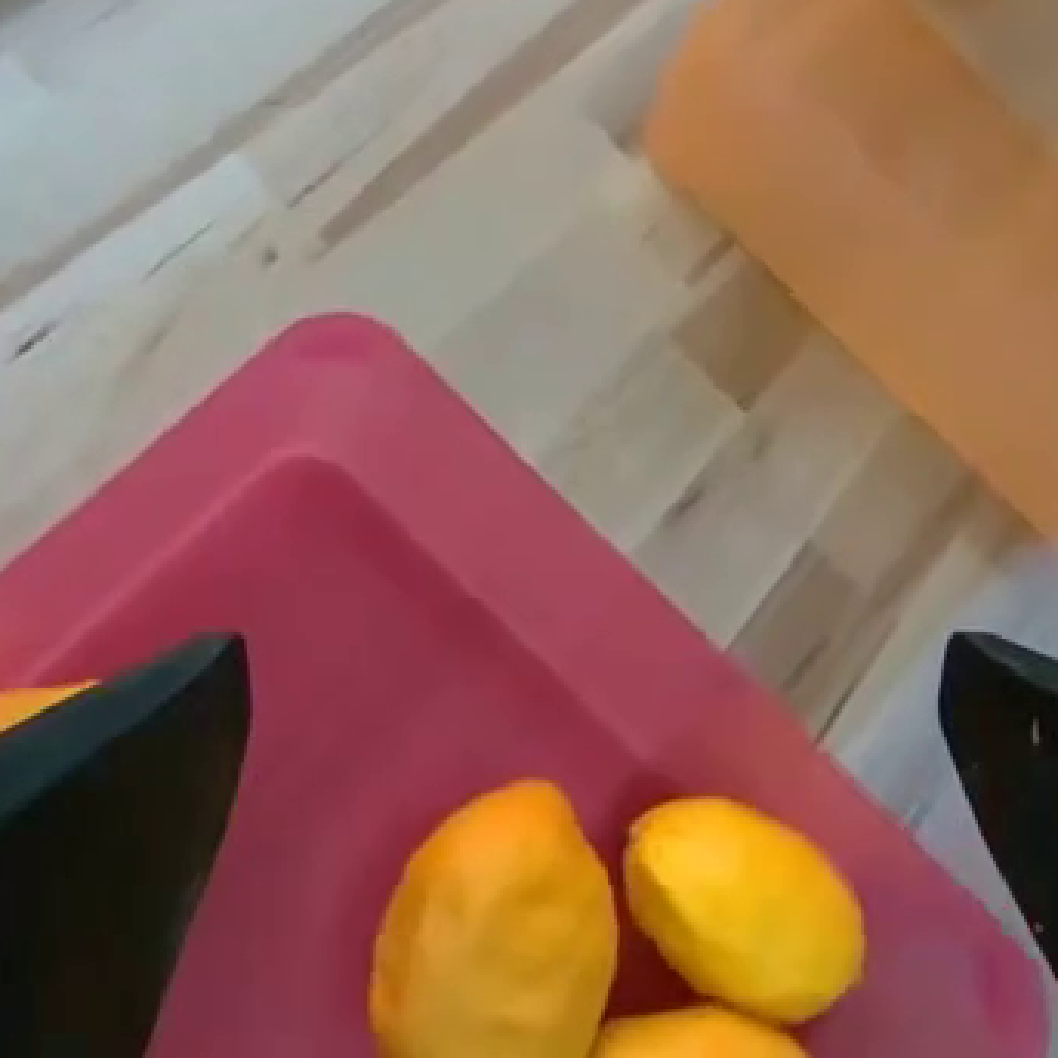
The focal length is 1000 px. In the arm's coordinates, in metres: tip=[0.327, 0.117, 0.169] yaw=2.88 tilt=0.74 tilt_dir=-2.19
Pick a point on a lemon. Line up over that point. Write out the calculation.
Lemon: pixel (738, 899)
Spot straight below the gripper: (356, 789)
Gap right in the image ≈ 0.090 m
Gap up in the image ≈ -0.028 m
Image right, in the arm's axes = (cos(yaw), sin(yaw)) = (cos(2.88), sin(2.88)) = (-0.966, 0.259)
Image up, in the arm's axes = (-sin(yaw), cos(yaw)) = (-0.259, -0.966)
Move = gap right × image right + gap up × image up = 0.090 × (-0.966, 0.259) + (-0.028) × (-0.259, -0.966) = (-0.080, 0.050) m
Goal = tip + move = (0.327, 0.117) + (-0.080, 0.050) = (0.247, 0.167) m
Distance to move = √((-0.080)² + 0.050²) = 0.094 m
Lined up to begin with (within 0.02 m)? 0.094 ≥ 0.02, so no
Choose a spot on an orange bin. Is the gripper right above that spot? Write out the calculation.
Orange bin: pixel (957, 121)
Spot straight below the gripper: (356, 789)
Gap right in the image ≈ 0.240 m
Gap up in the image ≈ 0.276 m
Image right, in the arm's axes = (cos(yaw), sin(yaw)) = (cos(2.88), sin(2.88)) = (-0.966, 0.259)
Image up, in the arm's axes = (-sin(yaw), cos(yaw)) = (-0.259, -0.966)
Move = gap right × image right + gap up × image up = 0.240 × (-0.966, 0.259) + 0.276 × (-0.259, -0.966) = (-0.303, -0.204) m
Goal = tip + move = (0.327, 0.117) + (-0.303, -0.204) = (0.024, -0.087) m
Distance to move = √((-0.303)² + (-0.204)²) = 0.365 m
Lined up (within 0.02 m)? 0.365 ≥ 0.02, so no
